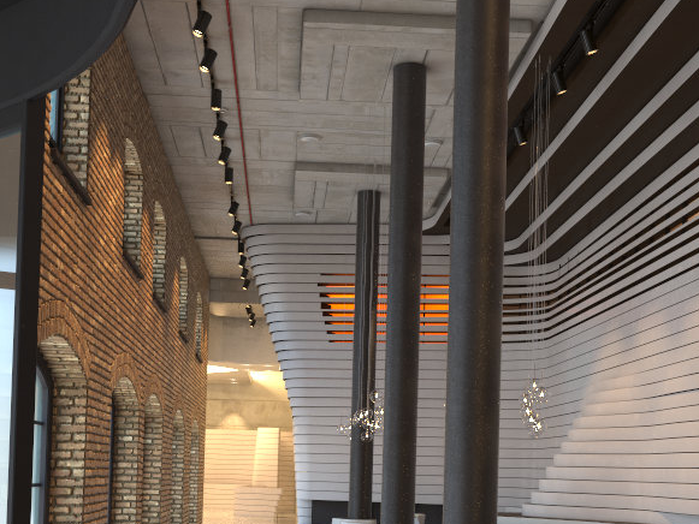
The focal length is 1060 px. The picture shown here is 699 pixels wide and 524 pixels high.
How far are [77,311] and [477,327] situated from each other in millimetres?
3960

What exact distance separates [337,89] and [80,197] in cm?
444

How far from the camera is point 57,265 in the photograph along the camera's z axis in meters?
8.63

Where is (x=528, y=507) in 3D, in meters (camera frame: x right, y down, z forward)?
(2.53, 3.43, 14.62)

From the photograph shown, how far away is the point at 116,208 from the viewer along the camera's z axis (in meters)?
11.7

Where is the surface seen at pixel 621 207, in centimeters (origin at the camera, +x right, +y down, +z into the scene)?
(393, -76, 1578)

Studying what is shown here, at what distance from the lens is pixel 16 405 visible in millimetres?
2828

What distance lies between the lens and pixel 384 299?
66.4 feet

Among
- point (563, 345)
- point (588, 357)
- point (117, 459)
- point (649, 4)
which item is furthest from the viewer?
point (563, 345)

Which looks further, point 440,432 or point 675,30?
point 440,432

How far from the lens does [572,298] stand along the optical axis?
1820 centimetres

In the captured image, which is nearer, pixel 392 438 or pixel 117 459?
pixel 392 438

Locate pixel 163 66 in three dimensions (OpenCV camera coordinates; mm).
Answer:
(-2188, -2250, 12961)

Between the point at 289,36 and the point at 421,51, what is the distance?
1.44m

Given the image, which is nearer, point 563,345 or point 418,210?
point 418,210

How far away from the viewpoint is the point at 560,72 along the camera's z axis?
40.2ft

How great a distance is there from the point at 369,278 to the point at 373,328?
2.66 feet

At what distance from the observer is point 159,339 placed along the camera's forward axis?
51.8 feet

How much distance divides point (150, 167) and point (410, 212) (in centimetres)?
432

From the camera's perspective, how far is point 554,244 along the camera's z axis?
60.1 feet

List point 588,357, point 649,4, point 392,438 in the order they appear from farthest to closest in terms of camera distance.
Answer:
point 588,357 > point 392,438 > point 649,4

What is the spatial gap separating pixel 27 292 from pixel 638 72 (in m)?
9.90

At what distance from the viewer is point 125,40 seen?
40.1ft
